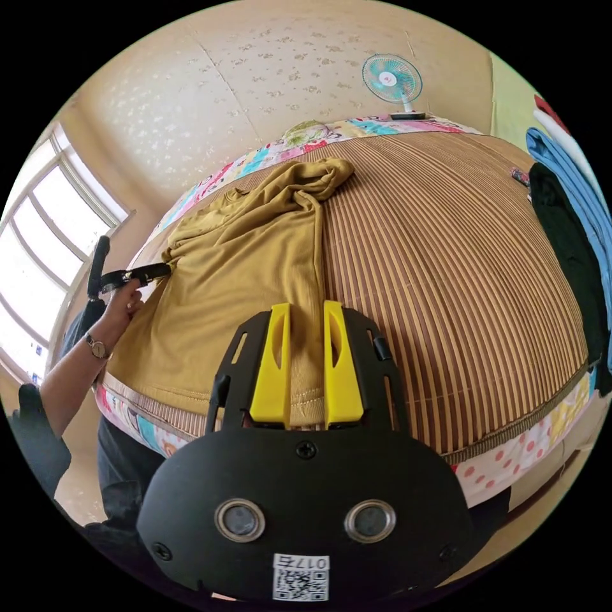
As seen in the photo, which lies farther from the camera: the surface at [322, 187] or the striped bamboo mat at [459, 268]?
surface at [322, 187]
